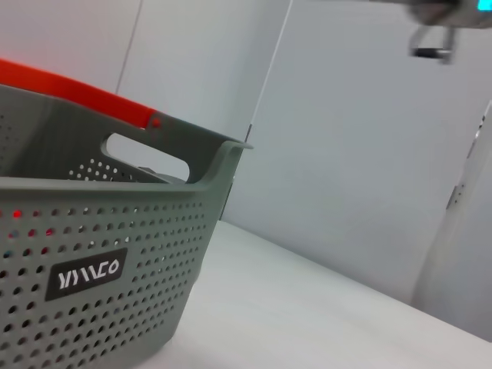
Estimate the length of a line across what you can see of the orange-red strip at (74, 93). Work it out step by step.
Real span ≈ 2.2 cm
Edges: (72, 101), (78, 81)
Span in pixels = sqrt((78 - 72)^2 + (101 - 81)^2) = 21 px
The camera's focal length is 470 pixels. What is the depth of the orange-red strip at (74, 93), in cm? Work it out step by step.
Depth = focal length * real span / span in pixels = 470 * 2.2 / 21 = 49.2 cm
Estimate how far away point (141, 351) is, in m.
0.36
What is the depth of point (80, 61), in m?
0.54
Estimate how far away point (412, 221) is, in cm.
84.2
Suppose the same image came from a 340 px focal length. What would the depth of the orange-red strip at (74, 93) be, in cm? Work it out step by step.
Depth = focal length * real span / span in pixels = 340 * 2.2 / 21 = 35.6 cm
